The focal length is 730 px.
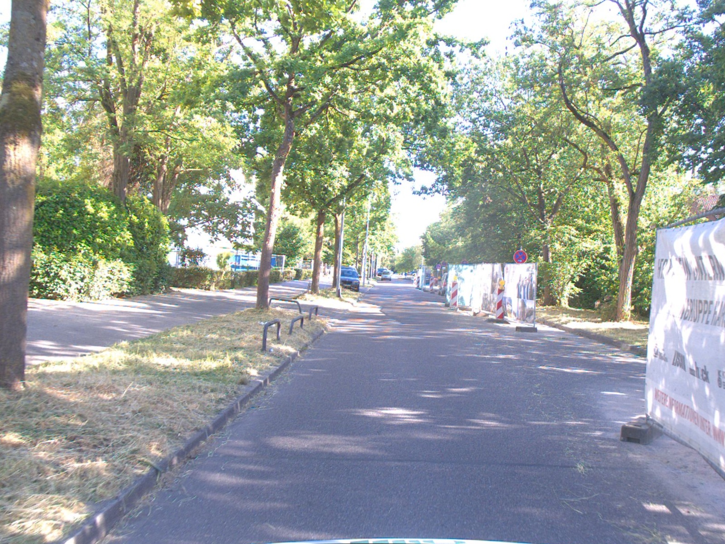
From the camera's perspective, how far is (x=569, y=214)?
38.2 m

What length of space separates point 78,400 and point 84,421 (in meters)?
0.68

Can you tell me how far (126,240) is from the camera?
2307 cm

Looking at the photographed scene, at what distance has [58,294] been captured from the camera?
2013 centimetres

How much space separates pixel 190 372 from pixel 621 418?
520 centimetres

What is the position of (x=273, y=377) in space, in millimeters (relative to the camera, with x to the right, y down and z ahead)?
(-1222, 1384, 10042)

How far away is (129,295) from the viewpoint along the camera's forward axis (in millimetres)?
22519

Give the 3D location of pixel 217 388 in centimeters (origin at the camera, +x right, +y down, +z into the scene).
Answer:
(-159, 122, 806)

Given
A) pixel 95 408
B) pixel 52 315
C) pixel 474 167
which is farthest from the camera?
pixel 474 167

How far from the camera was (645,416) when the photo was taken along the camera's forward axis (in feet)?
24.6

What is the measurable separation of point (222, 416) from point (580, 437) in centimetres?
348

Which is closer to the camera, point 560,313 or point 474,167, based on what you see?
point 560,313

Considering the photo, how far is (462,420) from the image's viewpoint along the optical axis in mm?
7763

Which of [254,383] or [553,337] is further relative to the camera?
[553,337]

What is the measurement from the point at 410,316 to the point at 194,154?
364 inches

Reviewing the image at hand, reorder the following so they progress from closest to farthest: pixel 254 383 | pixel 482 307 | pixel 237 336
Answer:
1. pixel 254 383
2. pixel 237 336
3. pixel 482 307

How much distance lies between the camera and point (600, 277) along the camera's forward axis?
34.3m

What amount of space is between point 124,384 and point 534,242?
35.5 meters

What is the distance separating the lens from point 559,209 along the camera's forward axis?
3890 centimetres

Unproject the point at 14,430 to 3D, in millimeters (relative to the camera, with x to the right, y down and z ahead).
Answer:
(-2557, 1115, 5414)

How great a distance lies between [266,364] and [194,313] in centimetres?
949

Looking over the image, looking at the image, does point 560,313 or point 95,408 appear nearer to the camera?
point 95,408

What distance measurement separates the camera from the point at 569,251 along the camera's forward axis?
3470 centimetres
